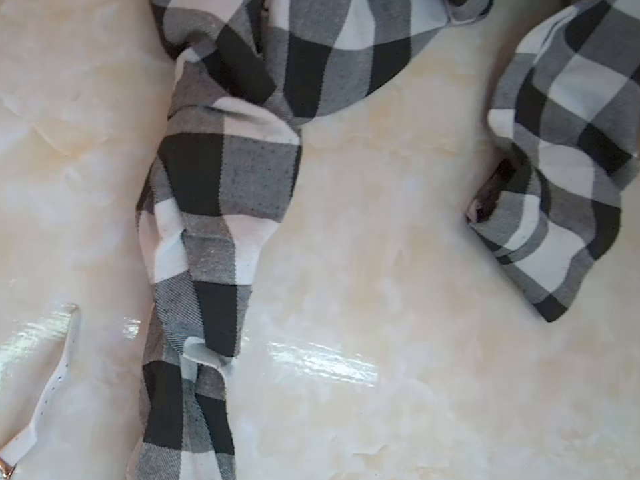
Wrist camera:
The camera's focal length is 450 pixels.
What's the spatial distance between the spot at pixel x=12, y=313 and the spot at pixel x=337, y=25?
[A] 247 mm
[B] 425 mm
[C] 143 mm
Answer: A
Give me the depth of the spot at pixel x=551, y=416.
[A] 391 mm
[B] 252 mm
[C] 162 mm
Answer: A
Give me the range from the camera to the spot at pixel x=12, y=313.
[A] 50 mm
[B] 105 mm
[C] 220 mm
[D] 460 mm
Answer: C
